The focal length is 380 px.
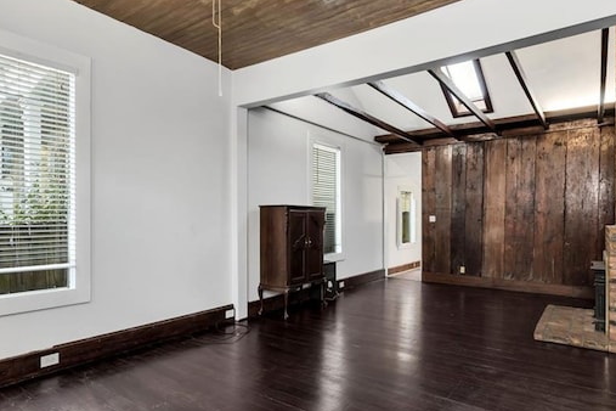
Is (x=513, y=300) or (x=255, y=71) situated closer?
(x=255, y=71)

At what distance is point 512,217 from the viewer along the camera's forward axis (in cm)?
695

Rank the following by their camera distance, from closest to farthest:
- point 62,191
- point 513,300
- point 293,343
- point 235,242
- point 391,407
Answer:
point 391,407
point 62,191
point 293,343
point 235,242
point 513,300

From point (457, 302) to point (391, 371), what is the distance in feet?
10.2

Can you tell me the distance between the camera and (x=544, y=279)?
6.65 m

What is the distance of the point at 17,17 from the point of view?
3.08 meters

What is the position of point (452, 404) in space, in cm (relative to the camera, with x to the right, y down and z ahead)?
(103, 142, 275)

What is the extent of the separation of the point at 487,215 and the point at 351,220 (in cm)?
255

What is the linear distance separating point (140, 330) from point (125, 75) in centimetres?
254

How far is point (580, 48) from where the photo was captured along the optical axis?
5132mm

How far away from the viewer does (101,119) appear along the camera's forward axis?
141 inches

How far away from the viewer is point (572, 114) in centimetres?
614

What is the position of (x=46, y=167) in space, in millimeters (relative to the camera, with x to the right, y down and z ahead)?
(-2211, -325, 3250)

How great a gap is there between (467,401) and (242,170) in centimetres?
346

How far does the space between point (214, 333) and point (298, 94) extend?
9.43 ft

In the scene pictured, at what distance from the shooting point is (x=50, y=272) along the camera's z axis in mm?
3290

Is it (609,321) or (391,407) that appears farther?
(609,321)

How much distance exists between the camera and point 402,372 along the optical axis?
3.31m

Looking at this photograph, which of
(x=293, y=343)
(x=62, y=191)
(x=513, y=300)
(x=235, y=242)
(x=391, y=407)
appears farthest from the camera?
(x=513, y=300)

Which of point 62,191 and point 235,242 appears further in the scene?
point 235,242

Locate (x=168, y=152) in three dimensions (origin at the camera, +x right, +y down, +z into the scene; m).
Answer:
(-1.51, -0.57, 4.14)

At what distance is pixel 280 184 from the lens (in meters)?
5.68

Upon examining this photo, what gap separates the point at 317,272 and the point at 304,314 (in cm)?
61
